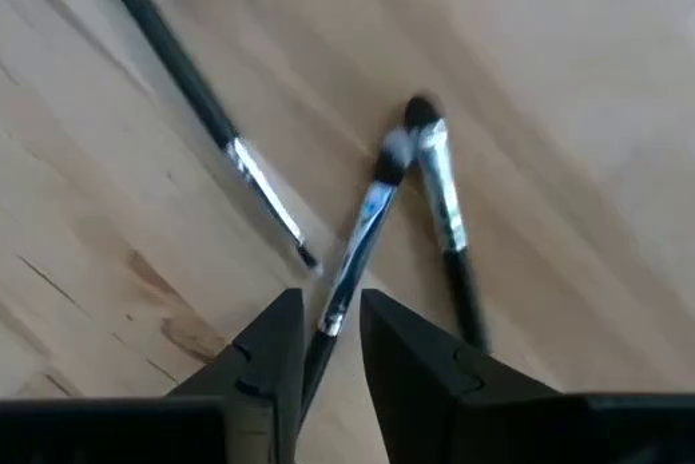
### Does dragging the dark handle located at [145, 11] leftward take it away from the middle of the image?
yes

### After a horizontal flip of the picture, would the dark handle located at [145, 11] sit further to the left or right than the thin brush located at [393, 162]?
right

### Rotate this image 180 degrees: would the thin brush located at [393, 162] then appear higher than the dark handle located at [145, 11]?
yes

